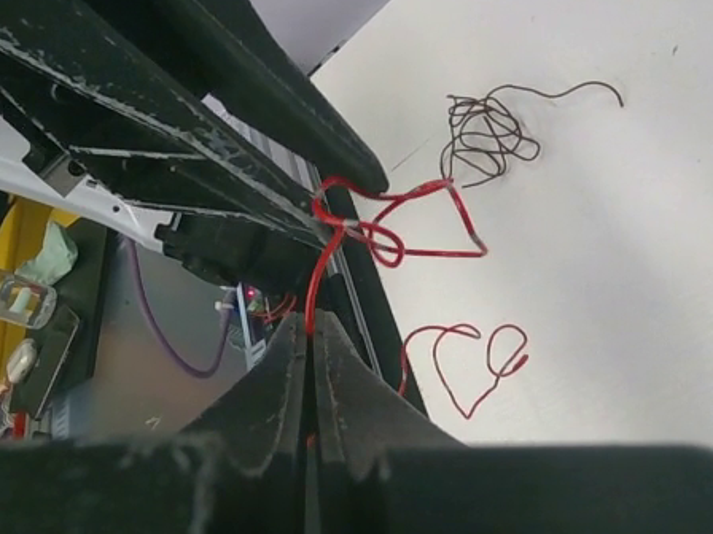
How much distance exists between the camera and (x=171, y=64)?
0.515 ft

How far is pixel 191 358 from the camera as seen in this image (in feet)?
2.180

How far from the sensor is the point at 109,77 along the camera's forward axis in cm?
13.0

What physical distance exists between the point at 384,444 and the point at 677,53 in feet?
1.451

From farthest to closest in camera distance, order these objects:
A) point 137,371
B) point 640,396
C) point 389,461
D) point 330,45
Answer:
point 330,45 → point 137,371 → point 640,396 → point 389,461

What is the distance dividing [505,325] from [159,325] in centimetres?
44.6

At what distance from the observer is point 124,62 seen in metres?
0.131

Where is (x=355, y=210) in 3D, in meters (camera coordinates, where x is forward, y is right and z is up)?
(0.582, -0.001, 0.053)

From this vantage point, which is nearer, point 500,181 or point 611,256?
point 611,256

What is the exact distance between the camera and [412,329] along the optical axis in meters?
0.487

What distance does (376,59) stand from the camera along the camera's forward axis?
641 millimetres

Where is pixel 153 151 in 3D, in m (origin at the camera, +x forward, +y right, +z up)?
(0.154, -0.051, 0.029)

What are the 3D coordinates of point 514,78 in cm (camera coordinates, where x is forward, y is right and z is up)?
(51.1, 12.9, 15.4)

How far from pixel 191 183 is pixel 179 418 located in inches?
20.53

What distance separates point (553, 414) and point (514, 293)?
0.088 m

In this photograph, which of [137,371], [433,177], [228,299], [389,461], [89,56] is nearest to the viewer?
[389,461]

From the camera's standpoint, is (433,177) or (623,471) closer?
(623,471)

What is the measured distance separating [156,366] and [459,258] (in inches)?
15.50

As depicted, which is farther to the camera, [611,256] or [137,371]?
[137,371]

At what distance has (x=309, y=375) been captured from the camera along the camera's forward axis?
4.13 inches

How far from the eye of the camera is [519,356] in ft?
1.385

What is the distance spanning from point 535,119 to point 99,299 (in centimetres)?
61.3

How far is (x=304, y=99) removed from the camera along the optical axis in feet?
0.471
